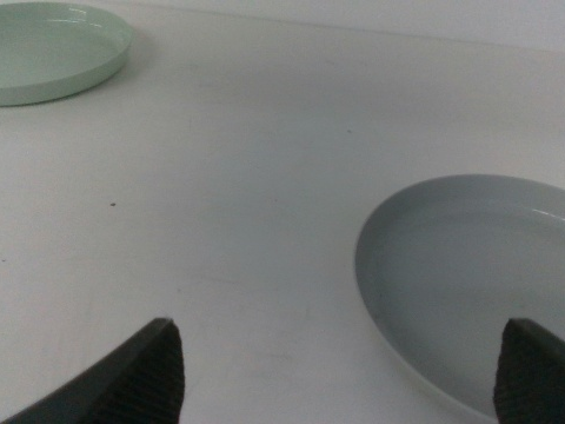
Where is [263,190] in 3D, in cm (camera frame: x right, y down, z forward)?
(-1.3, -1.5, 36.3)

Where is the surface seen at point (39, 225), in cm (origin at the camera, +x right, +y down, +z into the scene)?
(-14.5, 0.8, 33.0)

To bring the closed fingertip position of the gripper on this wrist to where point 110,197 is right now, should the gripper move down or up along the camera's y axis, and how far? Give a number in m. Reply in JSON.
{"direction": "up", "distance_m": 0.041}

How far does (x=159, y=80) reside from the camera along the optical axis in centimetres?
48.0

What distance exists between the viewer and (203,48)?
1.760 ft

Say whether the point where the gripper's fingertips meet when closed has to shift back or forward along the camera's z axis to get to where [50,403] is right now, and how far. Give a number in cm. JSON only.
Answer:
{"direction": "back", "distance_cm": 3.6}

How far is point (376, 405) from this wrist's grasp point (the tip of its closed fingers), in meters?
0.140

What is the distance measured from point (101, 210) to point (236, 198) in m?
0.083

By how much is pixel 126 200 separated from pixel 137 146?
0.208 ft

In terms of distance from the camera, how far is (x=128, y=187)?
361 millimetres

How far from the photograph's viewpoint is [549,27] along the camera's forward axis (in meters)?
0.553

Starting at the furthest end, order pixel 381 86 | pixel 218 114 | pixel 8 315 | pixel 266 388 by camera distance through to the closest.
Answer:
pixel 381 86 → pixel 218 114 → pixel 8 315 → pixel 266 388

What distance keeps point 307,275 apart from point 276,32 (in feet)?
1.169

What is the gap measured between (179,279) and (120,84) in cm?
24.1

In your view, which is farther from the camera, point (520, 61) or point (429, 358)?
point (520, 61)

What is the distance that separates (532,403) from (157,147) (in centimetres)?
34.0

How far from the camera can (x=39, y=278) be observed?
297 millimetres

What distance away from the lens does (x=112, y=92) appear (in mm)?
460

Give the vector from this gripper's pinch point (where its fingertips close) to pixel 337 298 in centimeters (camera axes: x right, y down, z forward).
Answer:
(1.6, 1.6, 17.3)

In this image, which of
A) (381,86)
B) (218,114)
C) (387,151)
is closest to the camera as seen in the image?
(387,151)

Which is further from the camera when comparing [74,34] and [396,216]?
[74,34]

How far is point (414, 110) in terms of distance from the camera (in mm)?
458

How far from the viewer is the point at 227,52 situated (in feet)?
1.745

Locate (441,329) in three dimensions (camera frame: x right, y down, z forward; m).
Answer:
(0.082, 0.060, 0.271)

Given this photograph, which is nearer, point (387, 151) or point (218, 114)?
point (387, 151)

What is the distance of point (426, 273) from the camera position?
0.984 ft

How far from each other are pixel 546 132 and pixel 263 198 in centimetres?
25.4
